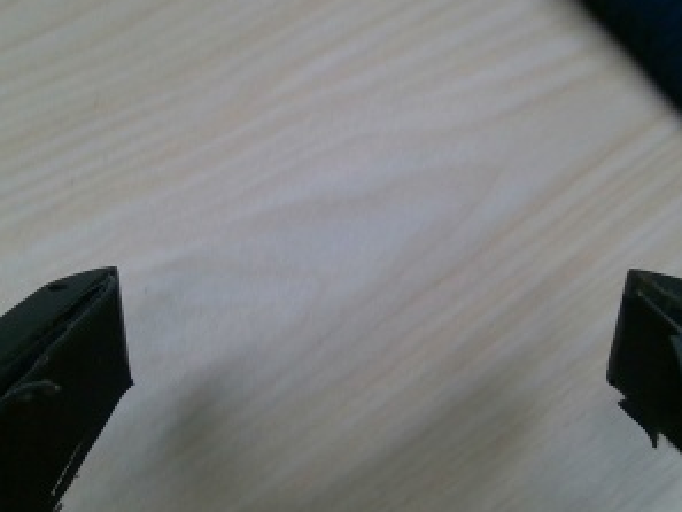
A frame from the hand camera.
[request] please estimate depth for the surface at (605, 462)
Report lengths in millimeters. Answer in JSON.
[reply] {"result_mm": 114}
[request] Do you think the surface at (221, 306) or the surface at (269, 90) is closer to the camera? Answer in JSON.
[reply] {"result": "surface at (221, 306)"}
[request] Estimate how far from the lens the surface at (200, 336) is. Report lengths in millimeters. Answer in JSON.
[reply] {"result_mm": 122}
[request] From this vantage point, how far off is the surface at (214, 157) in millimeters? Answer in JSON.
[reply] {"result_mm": 143}
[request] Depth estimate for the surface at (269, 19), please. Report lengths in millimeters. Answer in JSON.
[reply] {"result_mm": 164}
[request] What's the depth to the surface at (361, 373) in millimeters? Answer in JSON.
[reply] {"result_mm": 120}
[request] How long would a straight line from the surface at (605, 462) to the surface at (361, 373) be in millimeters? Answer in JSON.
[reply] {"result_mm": 58}
